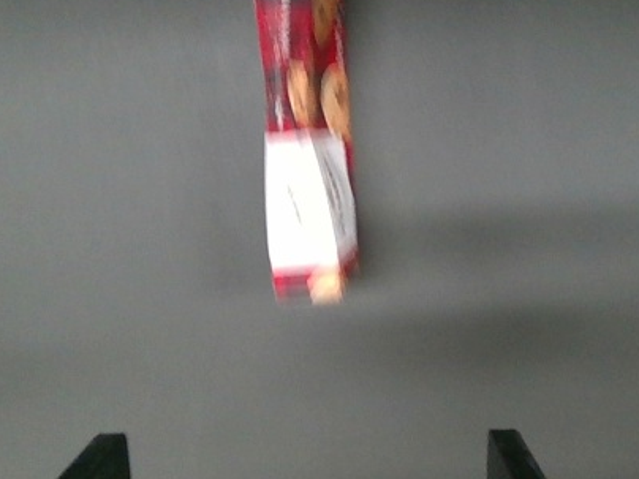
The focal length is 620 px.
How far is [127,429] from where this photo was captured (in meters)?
0.476

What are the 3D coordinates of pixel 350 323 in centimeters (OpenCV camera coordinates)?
(2.3, 6.0, 44.3)

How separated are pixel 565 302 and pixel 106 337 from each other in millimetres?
335

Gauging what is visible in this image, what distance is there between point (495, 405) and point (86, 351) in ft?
1.006

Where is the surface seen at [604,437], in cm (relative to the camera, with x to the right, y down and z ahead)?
(20.9, 14.5, 43.8)

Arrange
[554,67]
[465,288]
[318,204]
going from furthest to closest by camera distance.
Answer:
[465,288] → [554,67] → [318,204]

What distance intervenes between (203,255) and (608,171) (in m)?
0.287

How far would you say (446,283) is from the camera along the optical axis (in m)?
0.430

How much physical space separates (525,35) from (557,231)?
0.133m

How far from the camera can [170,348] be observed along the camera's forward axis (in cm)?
46.0

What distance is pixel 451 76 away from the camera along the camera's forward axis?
0.405 metres

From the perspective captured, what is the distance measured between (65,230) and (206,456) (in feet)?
0.653

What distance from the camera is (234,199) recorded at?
17.14 inches

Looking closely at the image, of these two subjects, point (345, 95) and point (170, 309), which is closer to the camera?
point (345, 95)

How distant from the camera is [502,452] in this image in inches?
5.12

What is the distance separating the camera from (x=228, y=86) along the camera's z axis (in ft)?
1.384

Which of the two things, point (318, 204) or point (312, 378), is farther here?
point (312, 378)

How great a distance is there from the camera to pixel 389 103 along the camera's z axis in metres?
0.412

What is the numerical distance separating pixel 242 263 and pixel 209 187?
0.192 feet

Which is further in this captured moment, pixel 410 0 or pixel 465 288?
pixel 465 288

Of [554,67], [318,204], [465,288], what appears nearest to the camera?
[318,204]

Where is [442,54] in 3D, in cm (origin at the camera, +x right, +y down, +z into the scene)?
(8.2, -12.3, 40.3)

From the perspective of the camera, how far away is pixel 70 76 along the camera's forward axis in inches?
16.99
